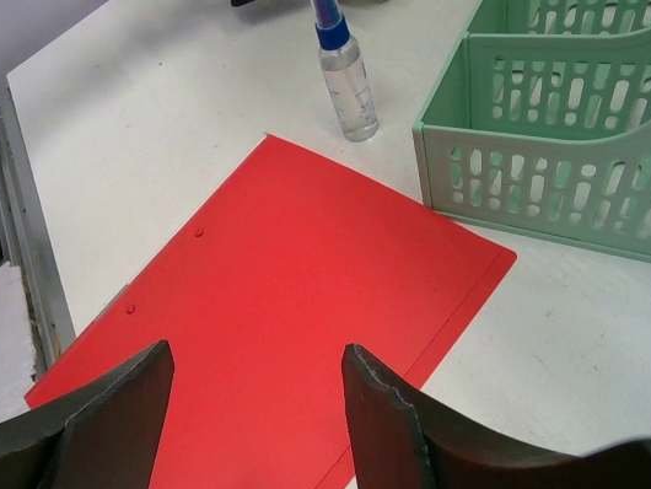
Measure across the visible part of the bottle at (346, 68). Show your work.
True size ≈ 3.1 cm
Endpoints: (323, 74), (363, 64)
Size in the image = sqrt((363 - 323)^2 + (74 - 64)^2) = 41 px
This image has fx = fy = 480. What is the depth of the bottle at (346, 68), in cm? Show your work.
Depth = focal length * true size / size in the image = 480 * 3.1 / 41 = 36.3 cm
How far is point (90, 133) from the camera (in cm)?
58.6
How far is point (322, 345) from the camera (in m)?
0.337
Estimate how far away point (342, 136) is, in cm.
43.2
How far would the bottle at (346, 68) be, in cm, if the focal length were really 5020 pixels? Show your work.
Depth = focal length * true size / size in the image = 5020 * 3.1 / 41 = 379.6 cm
